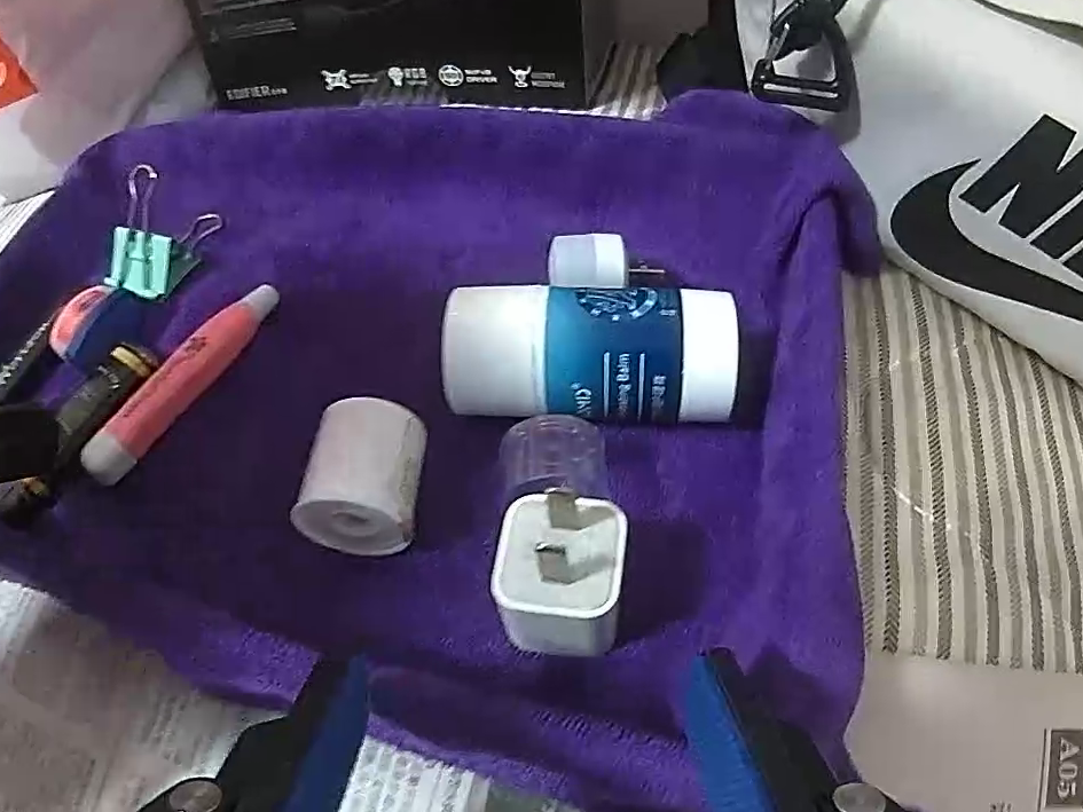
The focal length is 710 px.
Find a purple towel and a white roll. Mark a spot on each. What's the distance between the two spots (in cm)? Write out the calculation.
Purple towel: pixel (369, 212), depth ≈ 25.9 cm
White roll: pixel (355, 502), depth ≈ 16.1 cm
Gap across the image ≈ 11.4 cm
Depth gap = 25.9 − 16.1 = 9.8 cm
Distance = √(gap across the image² + depth gap²) = √(11.4² + 9.8²) = 15.0 cm
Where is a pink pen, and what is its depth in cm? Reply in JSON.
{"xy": [203, 357], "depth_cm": 21.3}
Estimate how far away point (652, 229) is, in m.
0.232
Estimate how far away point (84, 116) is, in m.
0.291
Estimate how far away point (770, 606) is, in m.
0.138
